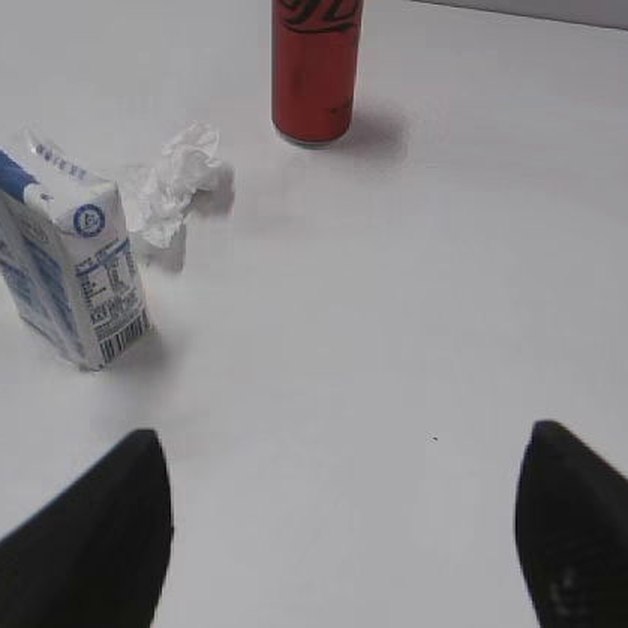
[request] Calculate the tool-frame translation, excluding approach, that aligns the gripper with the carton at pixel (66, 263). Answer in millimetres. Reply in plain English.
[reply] The alignment correction needed for the carton at pixel (66, 263) in the gripper frame is 115 millimetres left and 28 millimetres down.
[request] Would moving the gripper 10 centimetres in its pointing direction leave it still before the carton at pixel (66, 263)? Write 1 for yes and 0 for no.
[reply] 1
